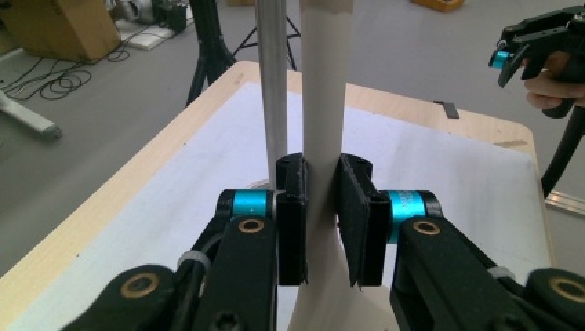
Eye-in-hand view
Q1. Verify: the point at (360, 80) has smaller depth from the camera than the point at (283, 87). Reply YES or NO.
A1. NO.

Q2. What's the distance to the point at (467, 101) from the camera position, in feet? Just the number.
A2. 5.3

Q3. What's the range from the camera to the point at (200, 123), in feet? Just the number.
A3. 1.7

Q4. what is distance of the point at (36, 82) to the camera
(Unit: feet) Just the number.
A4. 5.5

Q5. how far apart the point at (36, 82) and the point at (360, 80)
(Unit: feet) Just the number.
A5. 6.1

